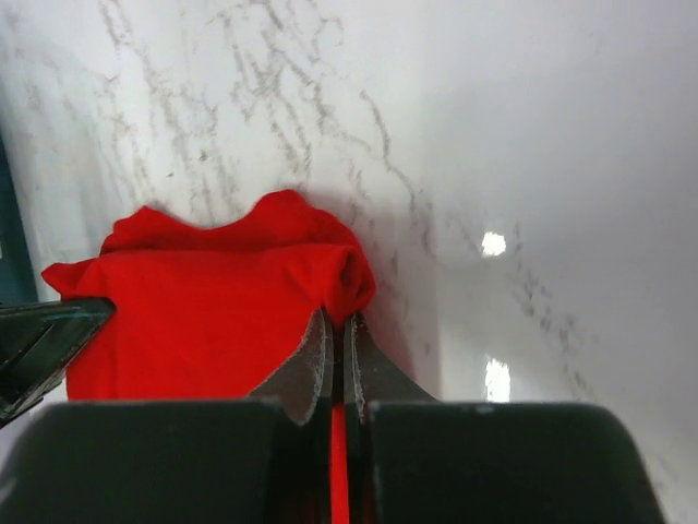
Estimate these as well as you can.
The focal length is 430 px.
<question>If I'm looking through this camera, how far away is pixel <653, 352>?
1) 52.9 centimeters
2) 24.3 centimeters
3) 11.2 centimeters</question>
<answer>3</answer>
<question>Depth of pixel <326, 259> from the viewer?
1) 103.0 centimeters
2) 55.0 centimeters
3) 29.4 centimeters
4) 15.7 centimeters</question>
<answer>4</answer>
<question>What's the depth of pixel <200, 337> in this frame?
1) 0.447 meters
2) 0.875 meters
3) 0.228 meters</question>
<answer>3</answer>
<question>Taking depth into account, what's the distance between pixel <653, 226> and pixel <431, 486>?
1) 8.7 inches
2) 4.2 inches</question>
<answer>2</answer>
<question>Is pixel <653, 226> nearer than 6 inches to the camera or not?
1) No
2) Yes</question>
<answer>2</answer>
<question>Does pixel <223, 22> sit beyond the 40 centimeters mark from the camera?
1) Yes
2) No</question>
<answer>2</answer>
